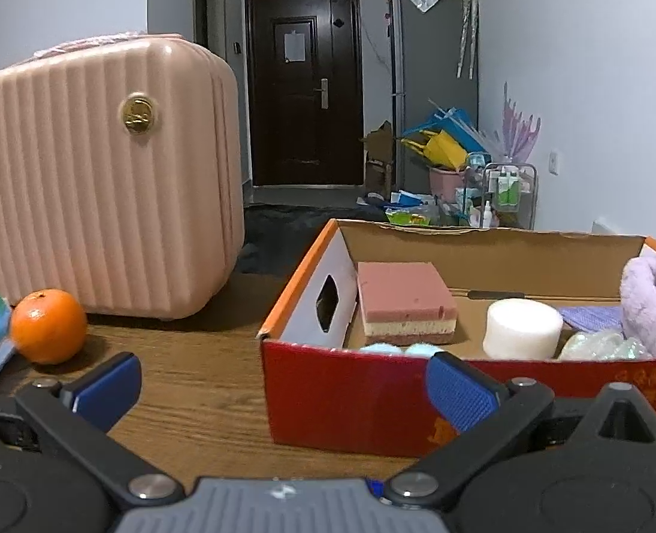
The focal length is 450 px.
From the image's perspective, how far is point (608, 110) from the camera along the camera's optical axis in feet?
3.75

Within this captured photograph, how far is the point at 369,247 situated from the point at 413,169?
2.50m

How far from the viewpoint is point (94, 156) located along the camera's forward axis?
0.30 meters

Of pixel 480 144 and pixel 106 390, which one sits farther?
pixel 480 144

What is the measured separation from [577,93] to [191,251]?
1.54 metres

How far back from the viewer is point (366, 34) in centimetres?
408.4

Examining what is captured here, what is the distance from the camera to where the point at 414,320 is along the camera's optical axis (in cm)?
32.9

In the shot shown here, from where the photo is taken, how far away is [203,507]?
54 mm

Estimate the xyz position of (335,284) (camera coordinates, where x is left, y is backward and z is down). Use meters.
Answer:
(-0.006, -0.357, 0.014)

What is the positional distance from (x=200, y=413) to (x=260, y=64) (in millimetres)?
4586

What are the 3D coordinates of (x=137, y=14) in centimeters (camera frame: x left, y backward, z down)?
(108.1, -213.3, -146.5)

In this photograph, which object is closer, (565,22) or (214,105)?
(214,105)

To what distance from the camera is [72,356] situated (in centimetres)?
31.0

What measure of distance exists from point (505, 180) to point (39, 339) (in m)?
1.75

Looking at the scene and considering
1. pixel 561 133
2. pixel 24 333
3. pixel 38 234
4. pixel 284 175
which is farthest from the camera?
pixel 284 175

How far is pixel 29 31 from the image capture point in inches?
84.25

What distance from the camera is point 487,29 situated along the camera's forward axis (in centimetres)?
229.6

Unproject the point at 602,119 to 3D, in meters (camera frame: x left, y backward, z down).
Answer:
(-0.896, -1.187, -0.453)

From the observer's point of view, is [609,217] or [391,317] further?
[609,217]

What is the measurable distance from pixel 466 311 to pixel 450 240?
0.221 ft

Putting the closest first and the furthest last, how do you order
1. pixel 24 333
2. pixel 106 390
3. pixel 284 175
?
pixel 106 390 → pixel 24 333 → pixel 284 175

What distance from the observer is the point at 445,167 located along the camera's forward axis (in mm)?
2460

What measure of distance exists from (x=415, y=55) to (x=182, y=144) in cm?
268.7
